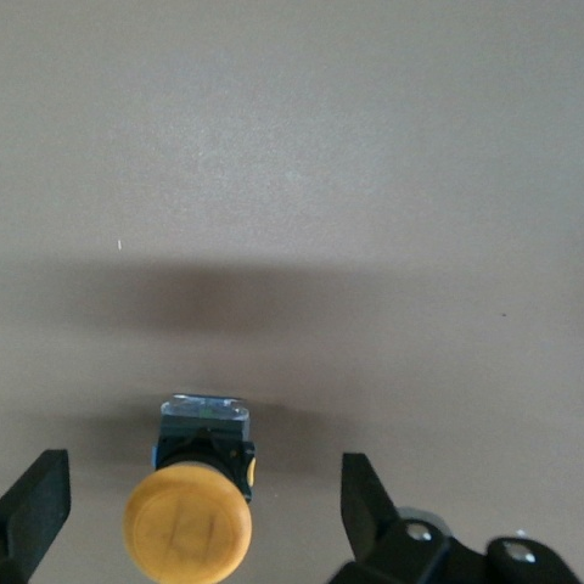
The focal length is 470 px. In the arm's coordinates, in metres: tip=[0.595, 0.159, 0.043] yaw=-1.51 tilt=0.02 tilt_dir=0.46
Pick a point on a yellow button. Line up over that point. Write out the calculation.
Yellow button: pixel (189, 524)
Going straight down, the gripper lands at: (210, 465)
Offset right in the image ≈ -0.004 m
Offset up in the image ≈ -0.003 m
Image right, in the arm's axes = (cos(yaw), sin(yaw)) = (cos(-1.51), sin(-1.51)) = (0.061, -0.998)
Image up, in the arm's axes = (-sin(yaw), cos(yaw)) = (0.998, 0.061)
Move = offset right × image right + offset up × image up = -0.004 × (0.061, -0.998) + (-0.003) × (0.998, 0.061) = (-0.003, 0.004) m
Goal = tip + move = (0.595, 0.159) + (-0.003, 0.004) = (0.592, 0.163) m
Length of the move = √((-0.003)² + 0.004²) = 0.005 m
Lined up already (within 0.02 m)? 0.005 < 0.02, so yes
